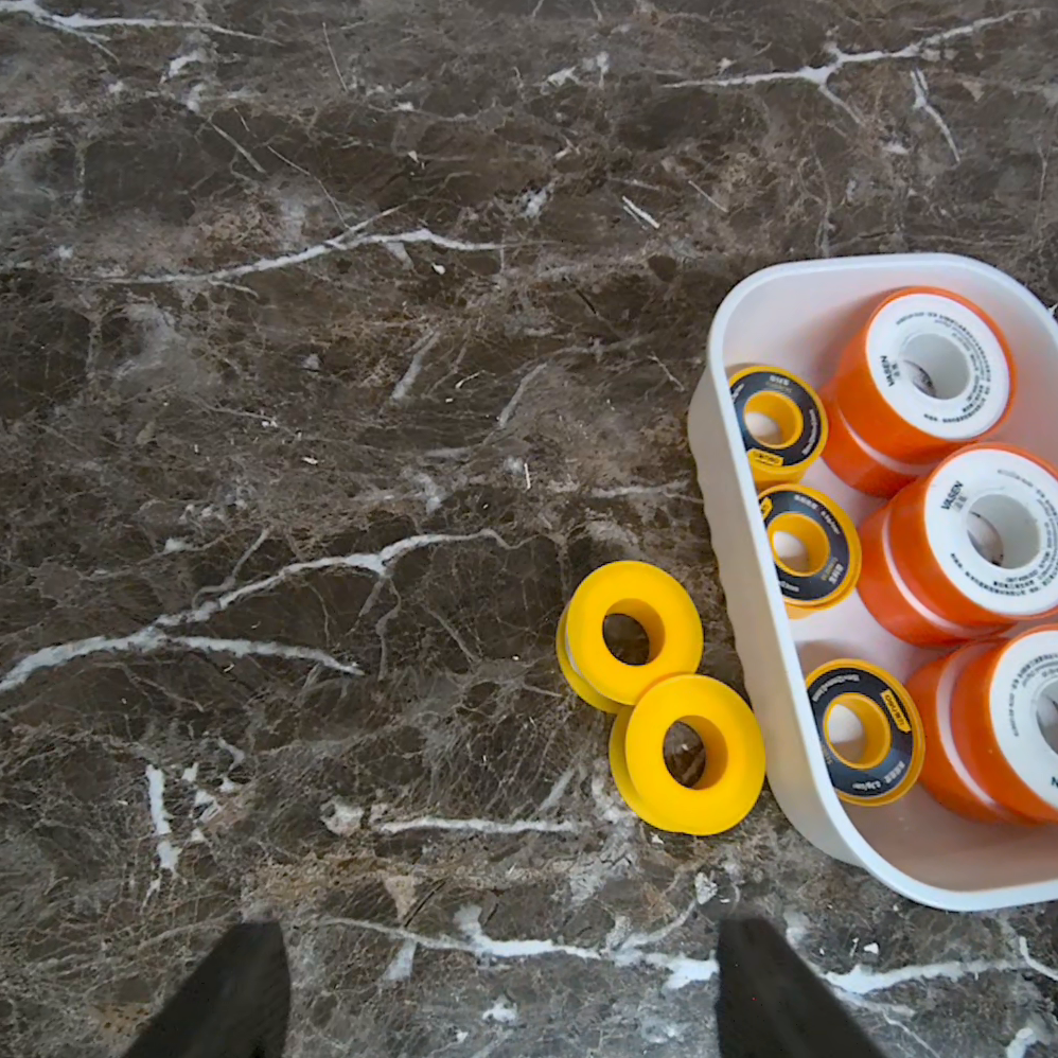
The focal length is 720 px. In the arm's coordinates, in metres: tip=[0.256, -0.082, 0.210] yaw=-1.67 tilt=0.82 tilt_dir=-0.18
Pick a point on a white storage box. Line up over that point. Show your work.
White storage box: pixel (1028, 885)
Where the gripper would land: (456, 871)
Error right in the picture ≈ 0.191 m
Error up in the picture ≈ -0.004 m
Picture right, in the arm's axes = (cos(yaw), sin(yaw)) = (cos(-1.67), sin(-1.67)) = (-0.099, -0.995)
Picture up, in the arm's axes = (-sin(yaw), cos(yaw)) = (0.995, -0.099)
Move = error right * picture right + error up * picture up = 0.191 * (-0.099, -0.995) + (-0.004) * (0.995, -0.099) = (-0.023, -0.190) m
Target = tip + move = (0.256, -0.082) + (-0.023, -0.190) = (0.233, -0.272) m
Distance to move = sqrt((-0.023)^2 + (-0.190)^2) = 0.191 m
Lined up before moving (within 0.02 m)? 0.191 >= 0.02, so no
